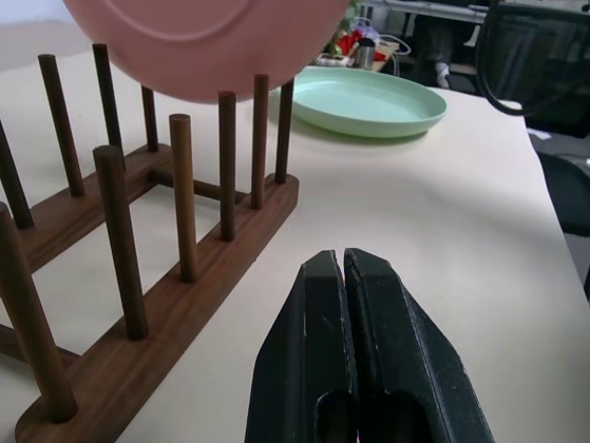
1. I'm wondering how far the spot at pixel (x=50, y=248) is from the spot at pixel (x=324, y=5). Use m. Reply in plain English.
The estimated distance from the spot at pixel (x=50, y=248) to the spot at pixel (x=324, y=5) is 0.189 m.
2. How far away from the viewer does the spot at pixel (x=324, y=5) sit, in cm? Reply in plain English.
The spot at pixel (x=324, y=5) has a depth from the camera of 20.1 cm.
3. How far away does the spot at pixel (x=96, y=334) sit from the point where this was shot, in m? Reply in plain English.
The distance between the lens and the spot at pixel (x=96, y=334) is 0.188 m.
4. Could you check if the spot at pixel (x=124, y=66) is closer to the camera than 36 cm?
yes
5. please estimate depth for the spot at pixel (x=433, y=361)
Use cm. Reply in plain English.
From the lens, the spot at pixel (x=433, y=361) is about 6.5 cm away.
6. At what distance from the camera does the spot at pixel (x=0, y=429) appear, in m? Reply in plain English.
The camera sees the spot at pixel (x=0, y=429) at a depth of 0.148 m.
